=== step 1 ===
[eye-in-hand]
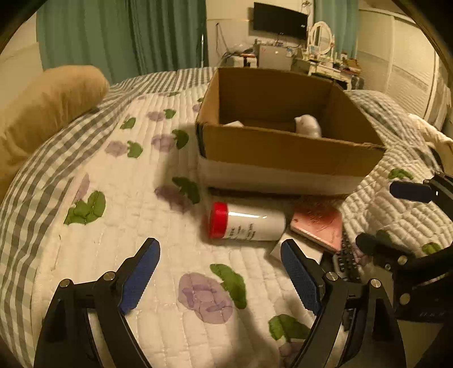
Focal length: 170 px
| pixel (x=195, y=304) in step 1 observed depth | 107 mm |
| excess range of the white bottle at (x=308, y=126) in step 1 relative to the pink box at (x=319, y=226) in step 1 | 84 mm |
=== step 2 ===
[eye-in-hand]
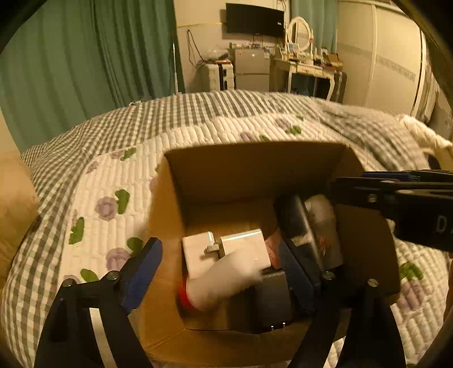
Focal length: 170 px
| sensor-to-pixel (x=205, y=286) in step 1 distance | 129 mm |
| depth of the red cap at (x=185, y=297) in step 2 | 159 mm |
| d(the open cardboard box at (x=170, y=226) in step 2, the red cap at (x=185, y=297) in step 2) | 79 mm |
